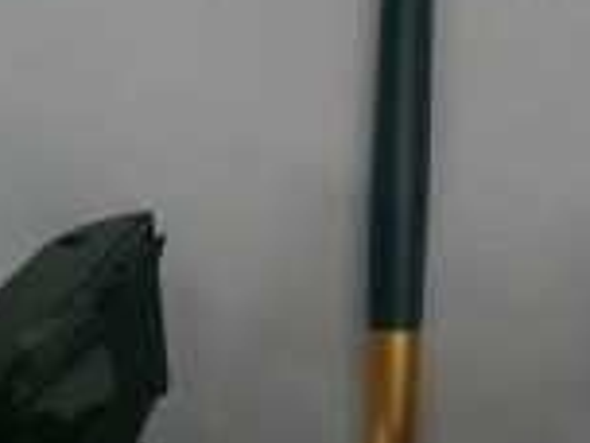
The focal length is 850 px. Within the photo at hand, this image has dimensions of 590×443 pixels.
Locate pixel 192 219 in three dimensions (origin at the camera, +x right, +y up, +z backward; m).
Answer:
(-0.014, 0.000, -0.122)

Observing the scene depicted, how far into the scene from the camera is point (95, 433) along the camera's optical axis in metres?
0.079

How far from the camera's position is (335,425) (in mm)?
118

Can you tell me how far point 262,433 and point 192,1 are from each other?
0.062 metres

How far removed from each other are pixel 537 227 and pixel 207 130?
49 mm

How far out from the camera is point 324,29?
4.78 inches

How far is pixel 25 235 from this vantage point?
0.125m

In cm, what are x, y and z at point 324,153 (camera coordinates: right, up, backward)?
(0.5, 1.0, -12.1)

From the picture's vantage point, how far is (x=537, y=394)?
11.6cm

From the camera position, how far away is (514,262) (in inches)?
4.60

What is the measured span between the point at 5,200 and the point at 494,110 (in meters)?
0.071

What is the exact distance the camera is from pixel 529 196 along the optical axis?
117mm

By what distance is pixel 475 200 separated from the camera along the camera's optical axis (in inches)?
4.64

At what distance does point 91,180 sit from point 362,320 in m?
0.043

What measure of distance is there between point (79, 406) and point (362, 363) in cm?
5.3

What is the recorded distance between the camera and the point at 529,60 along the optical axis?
0.118 meters

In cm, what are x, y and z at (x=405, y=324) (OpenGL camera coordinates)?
(1.5, -1.4, -11.3)

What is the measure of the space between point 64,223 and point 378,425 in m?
0.053
